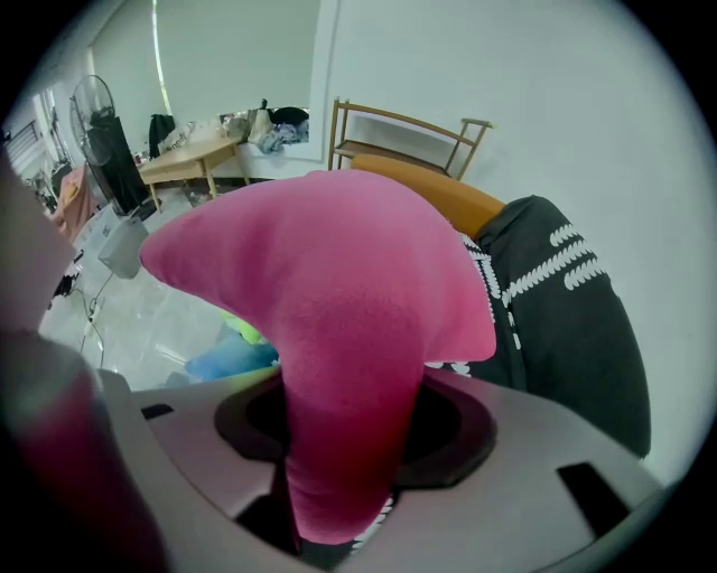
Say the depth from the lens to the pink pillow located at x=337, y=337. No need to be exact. Approximately 7 centimetres.
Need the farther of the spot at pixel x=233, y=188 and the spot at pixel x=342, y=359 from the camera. The spot at pixel x=233, y=188.
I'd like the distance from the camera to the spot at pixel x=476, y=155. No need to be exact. Approximately 79 centimetres.
